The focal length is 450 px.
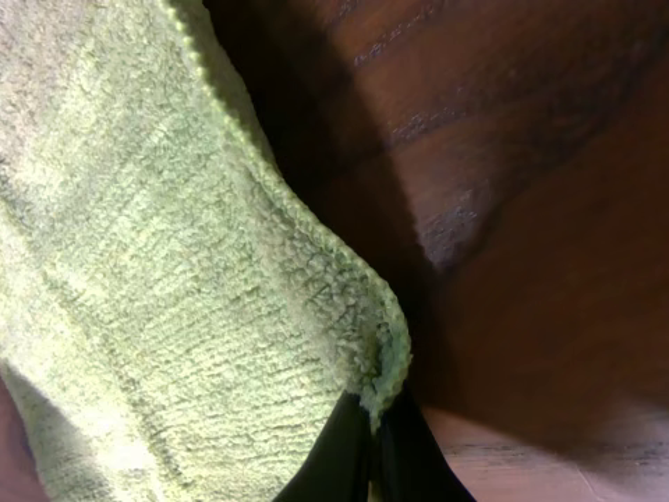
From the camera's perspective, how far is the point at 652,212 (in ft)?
0.19

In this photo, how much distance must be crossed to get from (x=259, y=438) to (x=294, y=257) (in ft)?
0.21

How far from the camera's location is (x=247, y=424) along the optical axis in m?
0.13

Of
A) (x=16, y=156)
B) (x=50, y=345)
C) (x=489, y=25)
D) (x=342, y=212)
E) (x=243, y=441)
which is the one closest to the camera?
(x=489, y=25)

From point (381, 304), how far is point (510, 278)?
0.076 ft

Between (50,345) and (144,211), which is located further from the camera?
(50,345)

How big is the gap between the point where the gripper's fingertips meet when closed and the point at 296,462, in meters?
0.04

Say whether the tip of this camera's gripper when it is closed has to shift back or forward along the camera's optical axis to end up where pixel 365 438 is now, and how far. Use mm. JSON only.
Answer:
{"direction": "back", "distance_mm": 23}

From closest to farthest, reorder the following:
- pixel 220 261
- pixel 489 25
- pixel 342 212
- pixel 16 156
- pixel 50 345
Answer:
pixel 489 25
pixel 342 212
pixel 220 261
pixel 16 156
pixel 50 345

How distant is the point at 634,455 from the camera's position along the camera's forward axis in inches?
2.79

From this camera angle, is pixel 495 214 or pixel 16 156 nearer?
pixel 495 214

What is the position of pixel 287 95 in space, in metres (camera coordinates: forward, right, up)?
(0.089, -0.009, 0.030)

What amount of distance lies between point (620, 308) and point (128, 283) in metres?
0.13

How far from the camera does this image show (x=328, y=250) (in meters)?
0.09

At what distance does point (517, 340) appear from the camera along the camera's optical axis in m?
0.08

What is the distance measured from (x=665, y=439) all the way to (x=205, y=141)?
101mm

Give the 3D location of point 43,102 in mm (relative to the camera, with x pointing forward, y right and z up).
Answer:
(135, -82, 42)

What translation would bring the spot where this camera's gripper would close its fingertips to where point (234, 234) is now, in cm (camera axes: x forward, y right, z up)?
(0.9, -3.0, 3.8)

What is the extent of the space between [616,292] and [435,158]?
0.04 meters

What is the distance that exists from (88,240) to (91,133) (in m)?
0.04

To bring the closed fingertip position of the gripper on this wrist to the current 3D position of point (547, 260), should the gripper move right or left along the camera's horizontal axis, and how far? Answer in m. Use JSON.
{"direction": "right", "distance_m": 0.026}

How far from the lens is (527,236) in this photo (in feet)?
0.23

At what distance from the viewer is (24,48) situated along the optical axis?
5.13 inches

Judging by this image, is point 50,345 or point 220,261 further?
point 50,345

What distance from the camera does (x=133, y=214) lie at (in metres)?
0.13

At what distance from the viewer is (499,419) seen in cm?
8.5

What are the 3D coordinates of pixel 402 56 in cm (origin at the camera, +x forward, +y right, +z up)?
(7.2, 1.1, 3.1)
